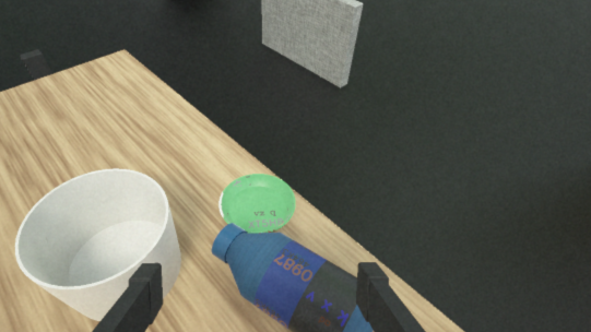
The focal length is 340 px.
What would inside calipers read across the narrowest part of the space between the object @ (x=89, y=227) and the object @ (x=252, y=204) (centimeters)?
4 cm

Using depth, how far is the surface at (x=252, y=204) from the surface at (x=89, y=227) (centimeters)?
15 cm

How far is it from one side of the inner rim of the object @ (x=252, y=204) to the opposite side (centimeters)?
7 cm

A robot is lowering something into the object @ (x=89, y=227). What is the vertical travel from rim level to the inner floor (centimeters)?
6 cm

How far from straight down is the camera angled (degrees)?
44 deg

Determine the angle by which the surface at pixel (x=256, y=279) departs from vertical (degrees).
45 deg

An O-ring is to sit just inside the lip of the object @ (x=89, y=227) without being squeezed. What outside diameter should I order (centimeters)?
10 cm

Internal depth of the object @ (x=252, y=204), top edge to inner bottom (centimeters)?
1 cm

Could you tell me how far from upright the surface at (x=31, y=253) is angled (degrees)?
3 deg

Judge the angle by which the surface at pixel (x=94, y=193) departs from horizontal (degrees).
87 deg

